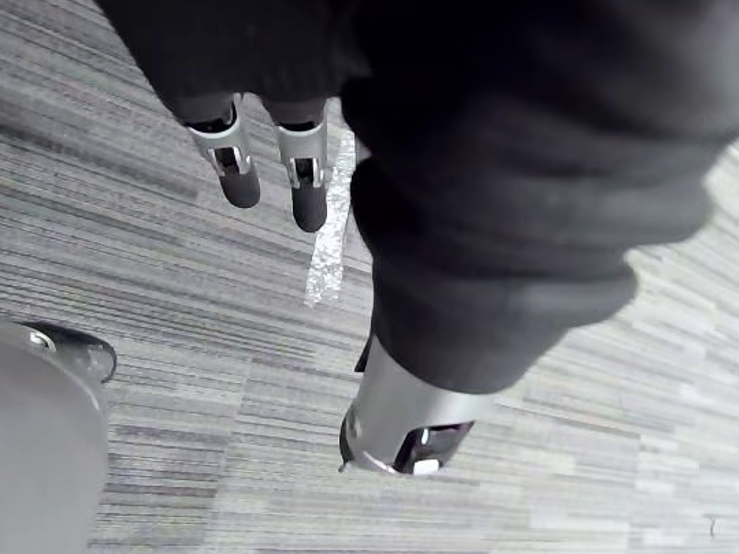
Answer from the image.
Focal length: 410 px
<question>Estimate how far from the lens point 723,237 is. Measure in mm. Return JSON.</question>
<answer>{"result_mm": 1074}</answer>
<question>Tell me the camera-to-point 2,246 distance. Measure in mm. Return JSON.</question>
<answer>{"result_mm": 426}</answer>
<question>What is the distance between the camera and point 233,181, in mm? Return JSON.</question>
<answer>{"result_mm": 166}</answer>
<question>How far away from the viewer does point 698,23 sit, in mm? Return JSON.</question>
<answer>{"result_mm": 45}</answer>
